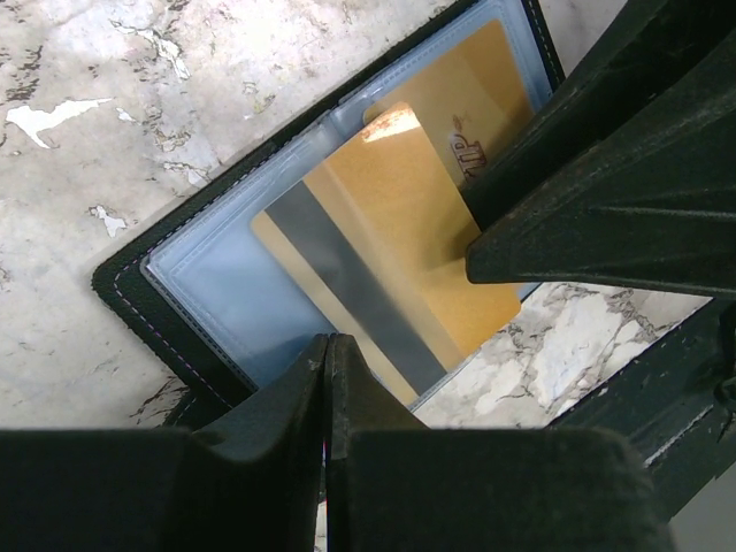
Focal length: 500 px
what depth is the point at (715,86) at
Roughly 10.2cm from the viewpoint.

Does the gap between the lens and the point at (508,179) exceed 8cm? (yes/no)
Yes

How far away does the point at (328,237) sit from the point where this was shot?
The depth is 13.8cm.

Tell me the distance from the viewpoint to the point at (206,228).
12.6cm.

